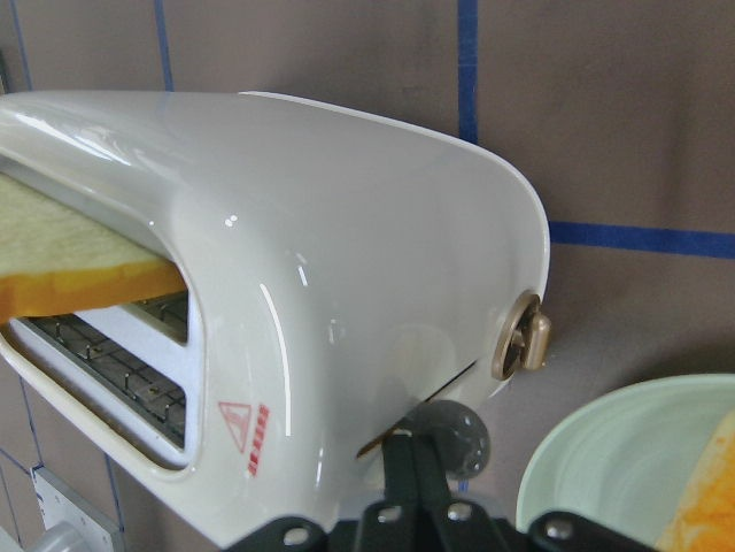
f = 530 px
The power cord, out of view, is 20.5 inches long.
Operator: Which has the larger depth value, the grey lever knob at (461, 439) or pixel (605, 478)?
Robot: pixel (605, 478)
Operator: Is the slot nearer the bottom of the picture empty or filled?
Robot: Empty
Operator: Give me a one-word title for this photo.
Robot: Toaster
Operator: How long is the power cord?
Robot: 20.5 inches
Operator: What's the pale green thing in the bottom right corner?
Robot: It's a plate with a piece of bread on it.
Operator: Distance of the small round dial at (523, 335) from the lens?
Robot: 0.216m
